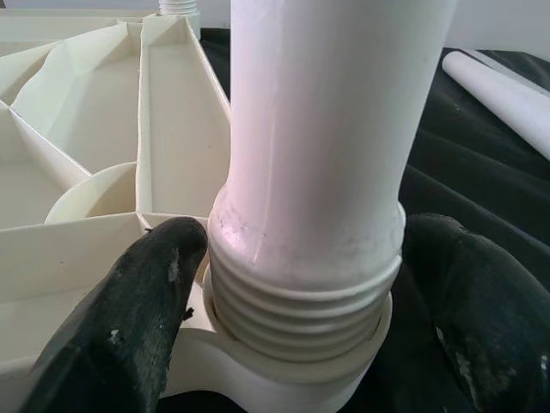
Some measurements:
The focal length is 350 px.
Which is further into the scene, the surface at 279,127 or the surface at 180,247? Reply in plain English.
=> The surface at 180,247 is further.
The surface at 303,139 — depth in mm? Reply in plain English.
=> About 54 millimetres.
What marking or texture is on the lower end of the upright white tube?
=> It has raised horizontal rings, like screw threads, around its lower end.
How far back from the lens is the spot seen at 283,365 in mm? Reply in plain English.
=> The depth is 77 millimetres.
does the surface at 422,249 sit closer to the lens than the surface at 457,100 does
Yes or no?
=> yes
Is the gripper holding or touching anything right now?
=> Its dark fingers are on either side of an upright white tube, but I can't tell for sure if they're touching it.
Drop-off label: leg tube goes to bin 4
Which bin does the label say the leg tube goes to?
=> Bin 4
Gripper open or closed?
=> Open, fingers spread apart
